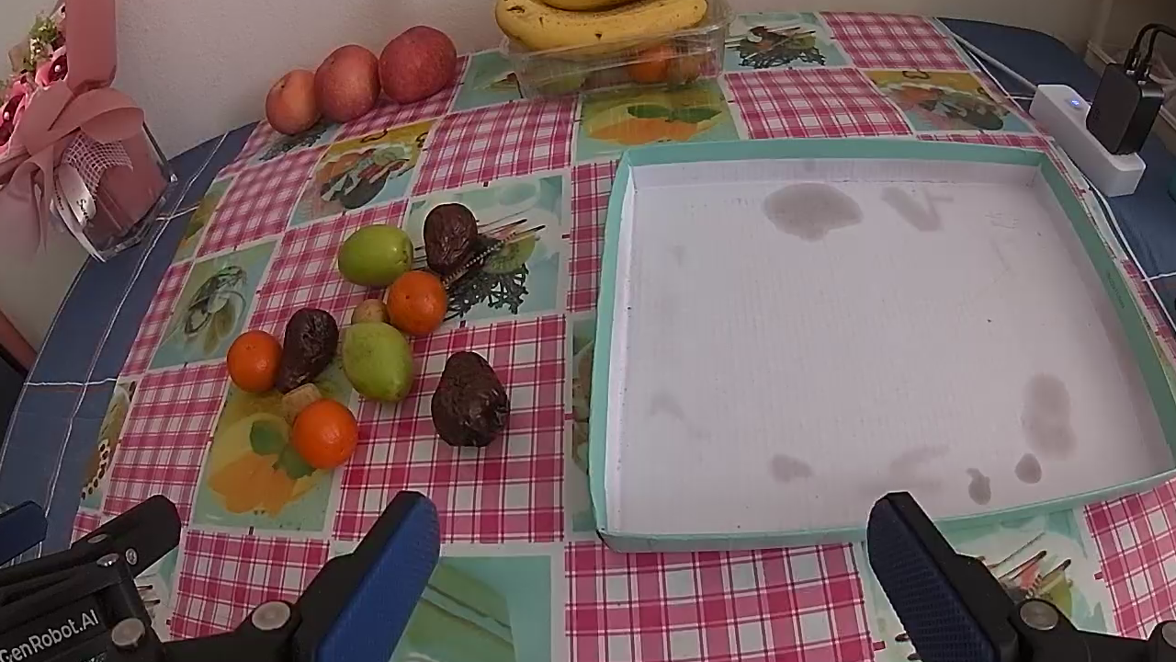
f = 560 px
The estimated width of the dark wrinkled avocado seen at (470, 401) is 3.5 cm.
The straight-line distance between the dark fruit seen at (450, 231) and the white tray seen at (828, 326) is 22.2 cm.
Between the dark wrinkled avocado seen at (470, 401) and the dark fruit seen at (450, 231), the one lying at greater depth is the dark fruit.
